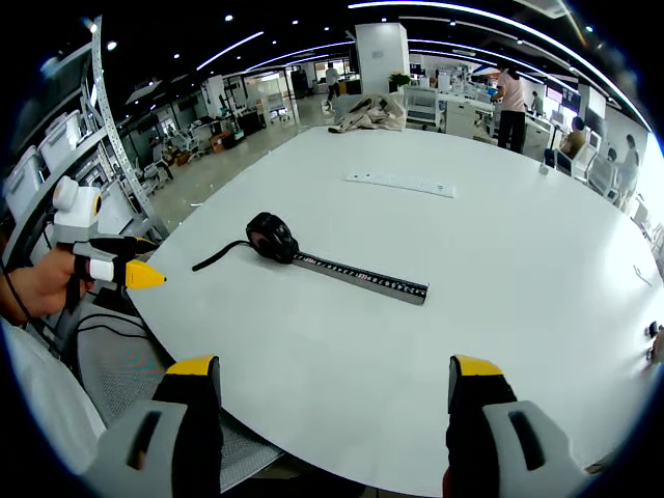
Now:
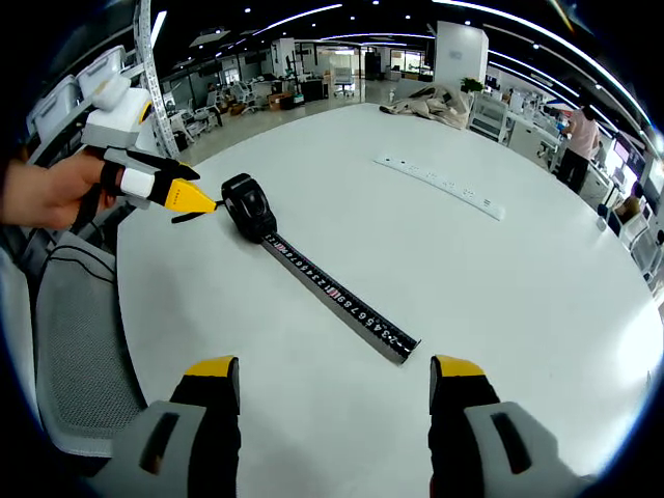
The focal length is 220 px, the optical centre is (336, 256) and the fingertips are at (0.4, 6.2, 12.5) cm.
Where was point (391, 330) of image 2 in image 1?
[408, 285]
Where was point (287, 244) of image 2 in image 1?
[314, 256]
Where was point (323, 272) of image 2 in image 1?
[348, 266]
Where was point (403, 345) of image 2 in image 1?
[420, 291]
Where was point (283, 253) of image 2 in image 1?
[315, 264]
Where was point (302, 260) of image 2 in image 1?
[330, 264]
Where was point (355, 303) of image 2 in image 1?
[379, 278]
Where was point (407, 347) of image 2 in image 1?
[422, 291]
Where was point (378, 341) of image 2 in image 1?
[403, 294]
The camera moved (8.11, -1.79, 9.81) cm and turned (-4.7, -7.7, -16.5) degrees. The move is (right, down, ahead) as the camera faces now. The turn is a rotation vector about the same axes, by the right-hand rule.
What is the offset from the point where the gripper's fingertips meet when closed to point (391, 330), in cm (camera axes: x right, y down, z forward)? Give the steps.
Same point in image 1: (408, 285)
Lens distortion: small
Corrected for the turn = (408, 285) rotated by (4.7, 7.7, 16.5) degrees = (432, 292)
Disparity in x = 432 - 391 = 41 px
Pixels from centre = 432 - 336 = 96 px
Depth = (focal length · move right - pixels from centre · move ahead) / disparity = (220 · 8.11 - 96 · 9.81) / 41 = (1784.2 - 941.76) / 41 = 842.44 / 41 = 20.5 cm
Right of the camera ≈ 5.5 cm
Down from the camera ≈ 7.4 cm
From the fingertips = (right, down, depth) - fingertips = (5.5, 7.4, 20.5) - (0.4, 6.2, 12.5) = (5.1, 1.2, 8.0) cm
Would closing now pinch that exact spot? no
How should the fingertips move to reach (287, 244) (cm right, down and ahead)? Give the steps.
Same point in image 1: (314, 256)
Lens distortion: small
Corrected for the turn = (314, 256) rotated by (4.7, 7.7, 16.5) degrees = (347, 236)
Disparity in x = 347 - 287 = 60 px
Pixels from centre = 347 - 336 = 11 px
Depth = (focal length · move right - pixels from centre · move ahead) / disparity = (220 · 8.11 - 11 · 9.81) / 60 = (1784.2 - 107.91) / 60 = 1676.29 / 60 = 27.9 cm
Right of the camera = (x - centre x) · depth / focal length = (287 - 336) · 27.9 / 220 = -6.2 cm
Down from the camera = (y - centre y) · depth / focal length = (244 - 256) · 27.9 / 220 = -1.5 cm
From the fingertips = (right, down, depth) - fingertips = (-6.2, -1.5, 27.9) - (0.4, 6.2, 12.5) = (-6.6, -7.7, 15.4) cm
Would closing now pinch that exact spot? no
